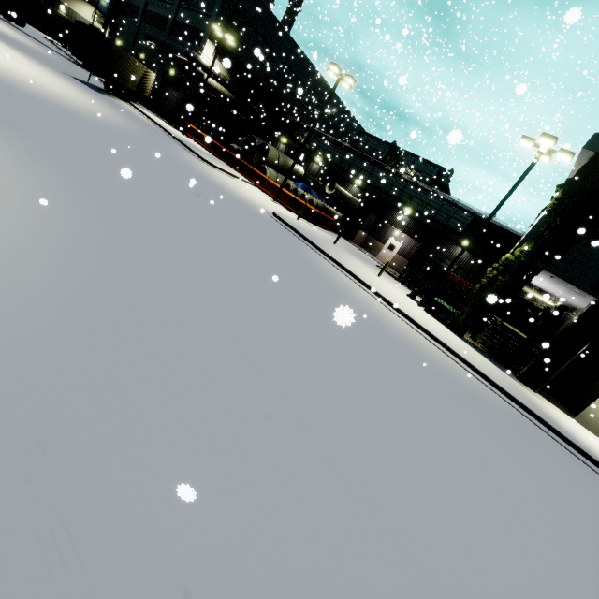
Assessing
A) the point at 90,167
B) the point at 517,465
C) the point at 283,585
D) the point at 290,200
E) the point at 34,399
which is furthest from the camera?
the point at 290,200

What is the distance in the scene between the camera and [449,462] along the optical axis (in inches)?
213

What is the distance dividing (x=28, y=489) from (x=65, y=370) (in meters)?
1.17

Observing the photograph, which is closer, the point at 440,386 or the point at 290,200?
the point at 440,386

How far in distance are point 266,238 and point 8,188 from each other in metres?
8.30

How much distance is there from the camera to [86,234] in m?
5.31

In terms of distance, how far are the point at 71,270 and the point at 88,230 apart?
1.56m

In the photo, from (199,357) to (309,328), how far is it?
3.36m

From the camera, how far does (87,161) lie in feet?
28.3

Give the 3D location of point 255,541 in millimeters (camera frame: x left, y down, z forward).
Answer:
(379, 2105, 2605)

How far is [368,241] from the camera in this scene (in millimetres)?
31641

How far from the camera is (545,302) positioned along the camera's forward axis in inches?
1127

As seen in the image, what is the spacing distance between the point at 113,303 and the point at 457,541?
5553 mm

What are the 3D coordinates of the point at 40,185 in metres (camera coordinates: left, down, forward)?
(5.10, -2.24, 5.91)

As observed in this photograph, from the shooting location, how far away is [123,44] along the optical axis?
131ft

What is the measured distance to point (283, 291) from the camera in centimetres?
828

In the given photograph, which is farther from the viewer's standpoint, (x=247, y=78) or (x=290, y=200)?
(x=247, y=78)

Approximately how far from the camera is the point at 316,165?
1307 inches

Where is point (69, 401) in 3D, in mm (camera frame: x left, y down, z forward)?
(2111, 942, 2752)

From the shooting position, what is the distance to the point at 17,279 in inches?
142

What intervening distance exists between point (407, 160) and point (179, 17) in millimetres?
29333

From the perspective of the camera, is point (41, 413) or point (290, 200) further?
point (290, 200)

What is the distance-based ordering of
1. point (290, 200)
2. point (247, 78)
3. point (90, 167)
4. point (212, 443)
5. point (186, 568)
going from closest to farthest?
point (186, 568) < point (212, 443) < point (90, 167) < point (290, 200) < point (247, 78)
